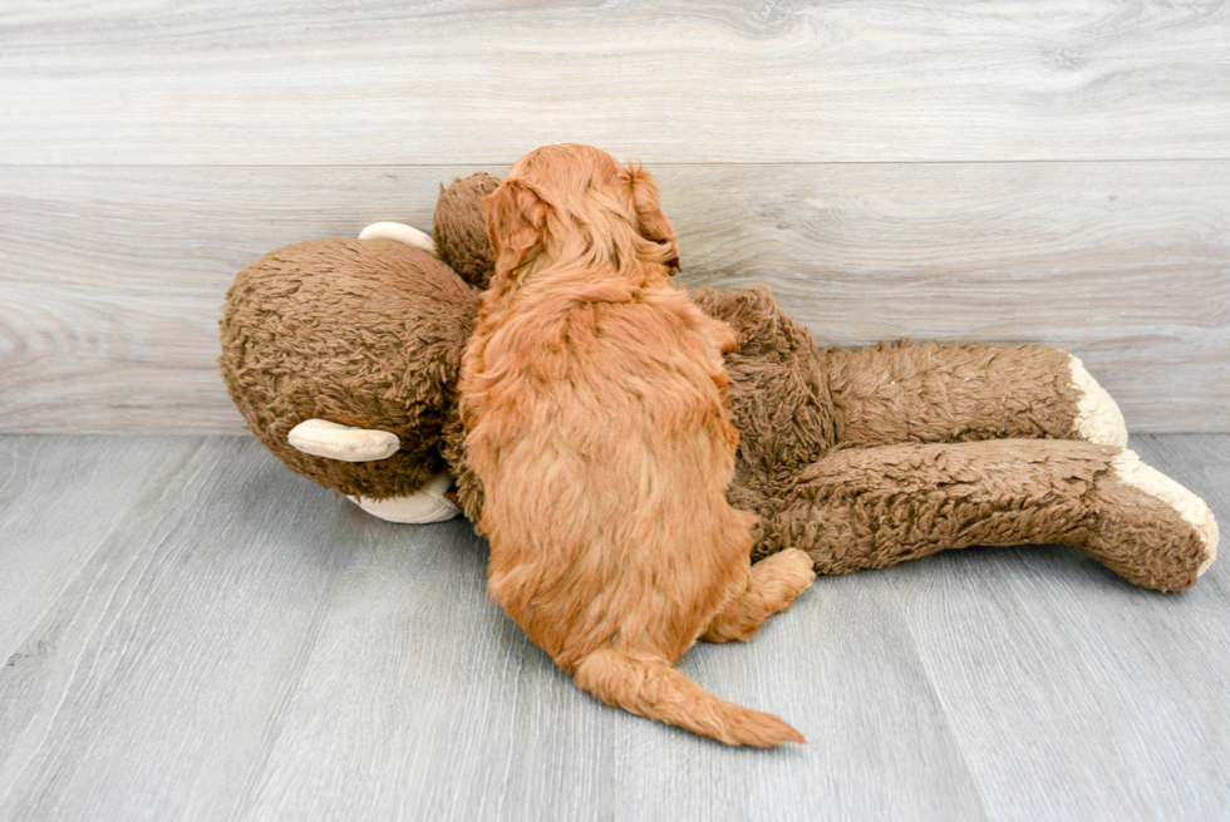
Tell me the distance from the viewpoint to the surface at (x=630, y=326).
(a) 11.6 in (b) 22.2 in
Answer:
(b) 22.2 in
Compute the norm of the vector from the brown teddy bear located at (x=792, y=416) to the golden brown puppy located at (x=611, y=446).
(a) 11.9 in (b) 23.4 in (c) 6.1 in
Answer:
(c) 6.1 in
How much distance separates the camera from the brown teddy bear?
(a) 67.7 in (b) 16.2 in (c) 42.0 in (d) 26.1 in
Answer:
(d) 26.1 in
